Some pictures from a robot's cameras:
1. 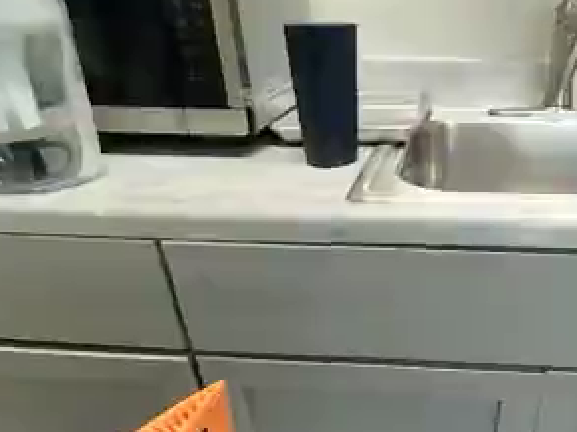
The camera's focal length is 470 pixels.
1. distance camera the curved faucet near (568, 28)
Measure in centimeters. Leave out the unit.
78.7
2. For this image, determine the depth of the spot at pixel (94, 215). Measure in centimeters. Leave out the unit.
59.0
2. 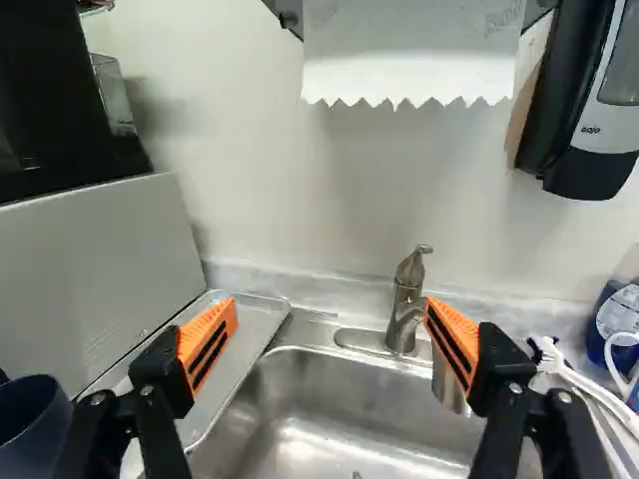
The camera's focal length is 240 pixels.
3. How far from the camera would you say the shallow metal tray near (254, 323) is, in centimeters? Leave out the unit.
53.2
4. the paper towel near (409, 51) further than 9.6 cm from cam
Yes.
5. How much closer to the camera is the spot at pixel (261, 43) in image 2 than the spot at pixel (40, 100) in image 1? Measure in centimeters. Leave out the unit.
23.1
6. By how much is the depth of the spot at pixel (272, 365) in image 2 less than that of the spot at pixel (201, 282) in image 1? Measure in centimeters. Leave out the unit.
10.8
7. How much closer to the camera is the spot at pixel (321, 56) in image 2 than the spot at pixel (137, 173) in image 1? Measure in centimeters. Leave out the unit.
44.9
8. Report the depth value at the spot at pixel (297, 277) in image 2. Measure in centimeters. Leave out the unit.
56.5
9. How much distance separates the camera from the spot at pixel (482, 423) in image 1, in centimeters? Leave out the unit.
52.7
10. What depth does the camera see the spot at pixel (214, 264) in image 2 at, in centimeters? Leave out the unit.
61.7
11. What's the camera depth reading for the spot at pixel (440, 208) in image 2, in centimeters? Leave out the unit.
44.4
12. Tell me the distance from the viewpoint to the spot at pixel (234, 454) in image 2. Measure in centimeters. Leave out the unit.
38.2
